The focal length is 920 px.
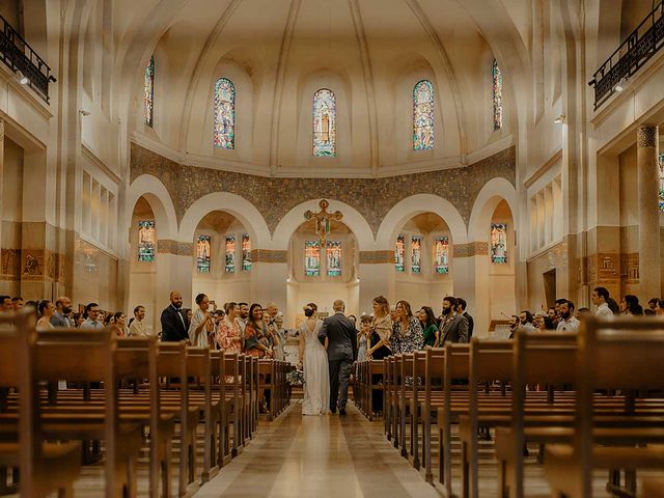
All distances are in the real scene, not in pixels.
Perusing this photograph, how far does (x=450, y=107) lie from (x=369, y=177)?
3.40 m

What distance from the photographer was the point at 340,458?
8.51 m

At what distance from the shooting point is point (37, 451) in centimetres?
394

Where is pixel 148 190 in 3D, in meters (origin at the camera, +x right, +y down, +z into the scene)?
(-4.96, -1.59, 25.08)

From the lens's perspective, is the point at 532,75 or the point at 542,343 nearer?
the point at 542,343

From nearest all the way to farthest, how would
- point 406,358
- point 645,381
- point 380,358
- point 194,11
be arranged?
point 645,381, point 406,358, point 380,358, point 194,11

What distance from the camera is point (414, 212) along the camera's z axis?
28.5 m

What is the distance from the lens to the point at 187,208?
89.4 feet

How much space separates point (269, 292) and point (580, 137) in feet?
43.2

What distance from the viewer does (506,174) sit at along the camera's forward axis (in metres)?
24.5

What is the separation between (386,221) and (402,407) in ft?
64.5

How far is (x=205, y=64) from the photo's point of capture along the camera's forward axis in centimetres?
2706

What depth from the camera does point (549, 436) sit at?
176 inches

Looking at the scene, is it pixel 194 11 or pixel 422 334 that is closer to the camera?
pixel 422 334

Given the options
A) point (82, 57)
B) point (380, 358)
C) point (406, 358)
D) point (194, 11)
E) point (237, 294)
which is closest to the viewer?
point (406, 358)

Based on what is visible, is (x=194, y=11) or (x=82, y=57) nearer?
(x=82, y=57)

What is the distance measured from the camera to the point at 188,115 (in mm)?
27344

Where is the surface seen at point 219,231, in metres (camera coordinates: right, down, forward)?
(-3.95, -0.60, 32.47)

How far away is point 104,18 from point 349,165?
33.3 ft

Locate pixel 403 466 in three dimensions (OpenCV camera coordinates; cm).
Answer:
(61, 187, 794)

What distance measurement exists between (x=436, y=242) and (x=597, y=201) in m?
15.8

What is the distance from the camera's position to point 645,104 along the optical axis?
14234mm

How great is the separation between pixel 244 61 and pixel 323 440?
1999cm
